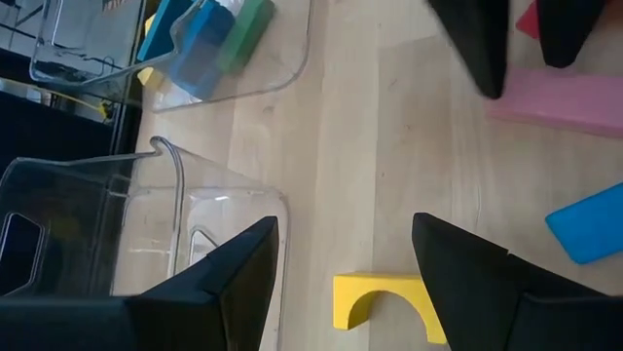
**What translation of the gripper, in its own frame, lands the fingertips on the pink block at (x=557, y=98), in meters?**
0.121 m to the right, 0.038 m up, 0.077 m forward

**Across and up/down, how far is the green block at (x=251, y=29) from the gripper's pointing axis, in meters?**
0.068 m to the left, 0.085 m up

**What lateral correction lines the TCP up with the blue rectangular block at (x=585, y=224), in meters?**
0.114 m to the right

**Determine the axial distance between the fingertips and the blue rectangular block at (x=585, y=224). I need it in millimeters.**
31 mm

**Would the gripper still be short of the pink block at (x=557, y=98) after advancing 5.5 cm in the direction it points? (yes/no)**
Yes

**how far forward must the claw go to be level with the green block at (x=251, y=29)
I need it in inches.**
8.6 in

